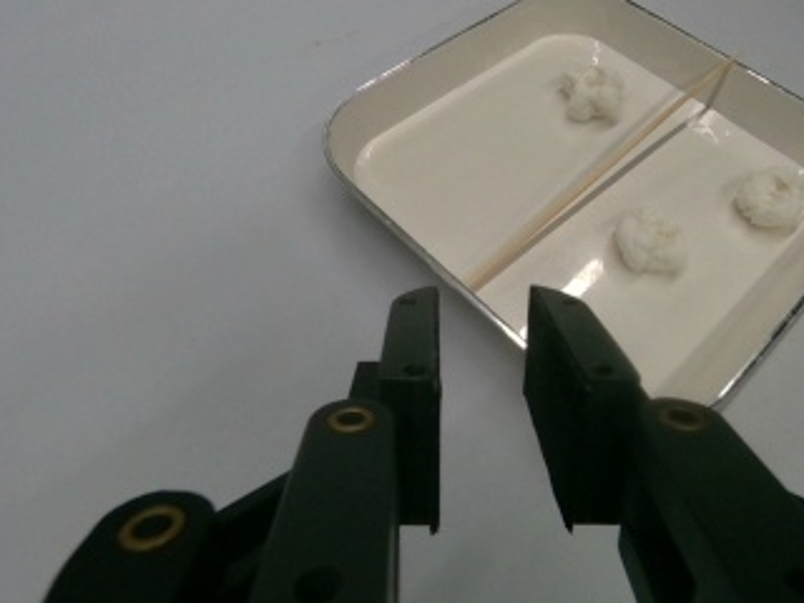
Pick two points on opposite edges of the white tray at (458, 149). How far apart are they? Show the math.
True size ≈ 15.4 cm
Edge pixels: (442, 43), (789, 320)
Size in the image = √((789 - 442)² + (320 - 43)²) = 444 px
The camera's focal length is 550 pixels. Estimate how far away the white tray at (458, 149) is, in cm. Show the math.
Depth = focal length · true size / size in the image = 550 · 15.4 / 444 = 19.1 cm
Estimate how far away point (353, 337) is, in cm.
16.4
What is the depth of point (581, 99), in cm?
20.4
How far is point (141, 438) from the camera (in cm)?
14.7
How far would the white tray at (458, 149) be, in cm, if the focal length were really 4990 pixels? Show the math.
Depth = focal length · true size / size in the image = 4990 · 15.4 / 444 = 173.1 cm
